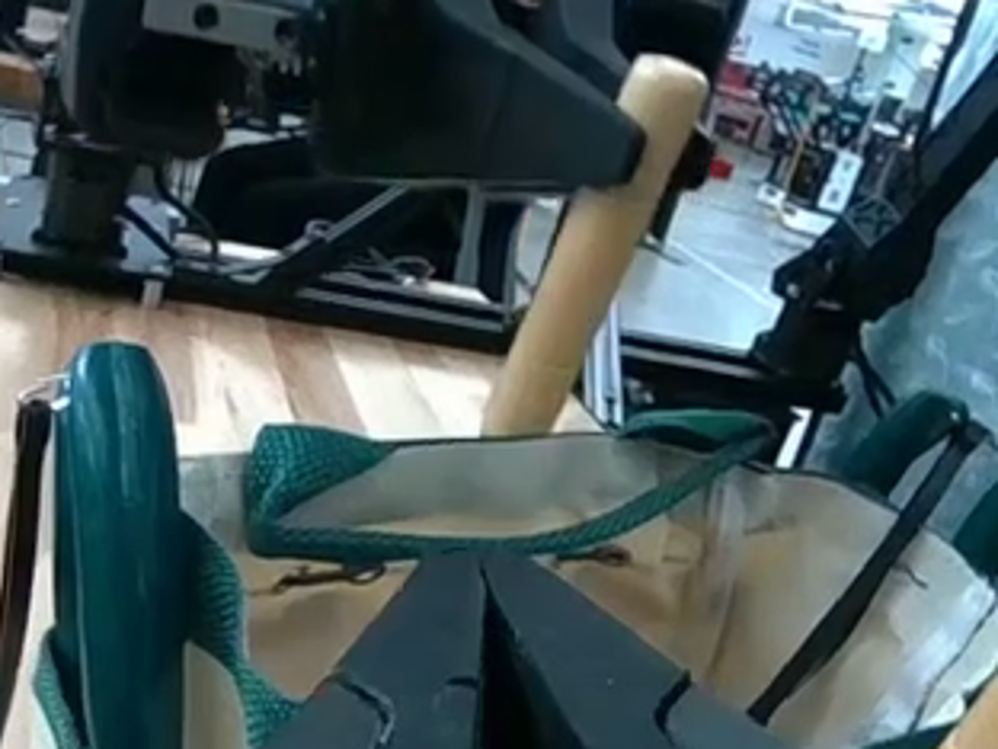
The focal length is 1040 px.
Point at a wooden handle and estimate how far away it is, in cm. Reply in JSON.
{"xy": [666, 88], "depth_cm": 21.3}
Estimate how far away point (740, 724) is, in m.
0.067
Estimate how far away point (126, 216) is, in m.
0.784
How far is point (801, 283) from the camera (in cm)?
96.2
